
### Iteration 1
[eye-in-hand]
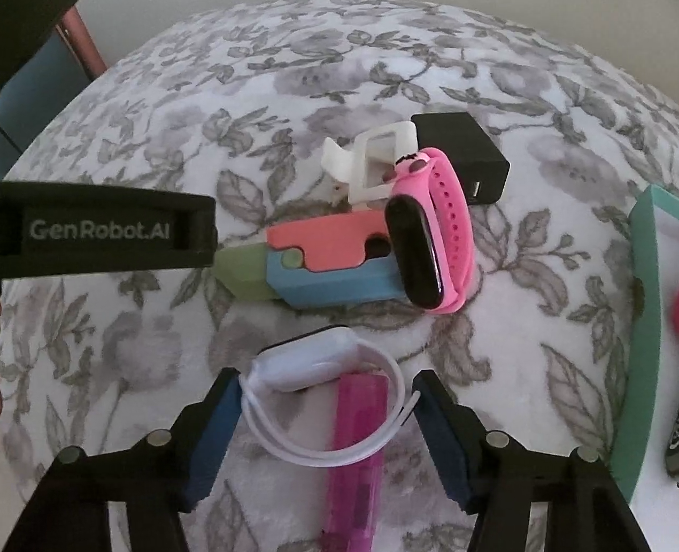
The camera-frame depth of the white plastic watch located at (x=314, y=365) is 11.6 centimeters.

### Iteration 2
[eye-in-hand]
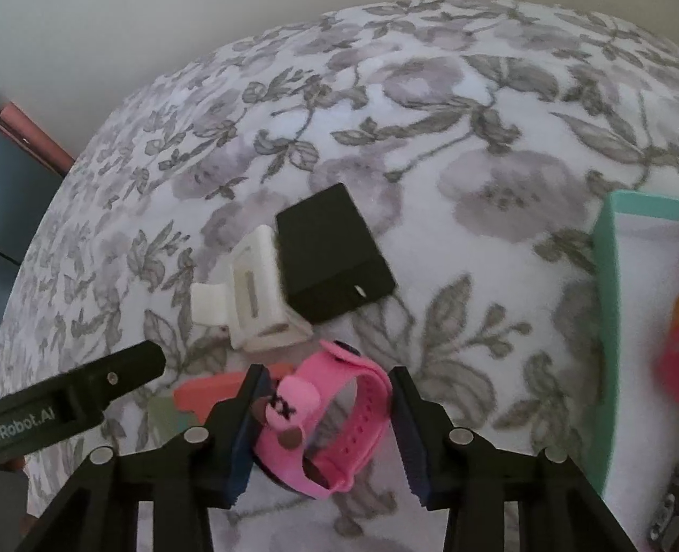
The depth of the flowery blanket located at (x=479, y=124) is 16.4 centimeters.
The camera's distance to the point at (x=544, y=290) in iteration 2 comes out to 11.9 centimeters.
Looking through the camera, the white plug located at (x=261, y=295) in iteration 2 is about 13.5 centimeters away.
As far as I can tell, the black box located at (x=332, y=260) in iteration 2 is 12.8 centimeters from the camera.
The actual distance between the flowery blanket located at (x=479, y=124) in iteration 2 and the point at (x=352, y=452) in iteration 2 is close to 17.9 centimeters.
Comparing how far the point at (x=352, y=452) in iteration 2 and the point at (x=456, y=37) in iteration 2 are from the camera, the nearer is the point at (x=352, y=452) in iteration 2.
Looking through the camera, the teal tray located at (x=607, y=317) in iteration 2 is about 9.0 centimeters away.
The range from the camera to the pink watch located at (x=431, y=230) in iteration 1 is 11.0 centimeters.
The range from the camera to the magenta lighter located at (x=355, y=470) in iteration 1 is 10.7 centimeters.
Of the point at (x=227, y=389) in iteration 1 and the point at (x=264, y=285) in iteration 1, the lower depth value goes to the point at (x=227, y=389) in iteration 1.
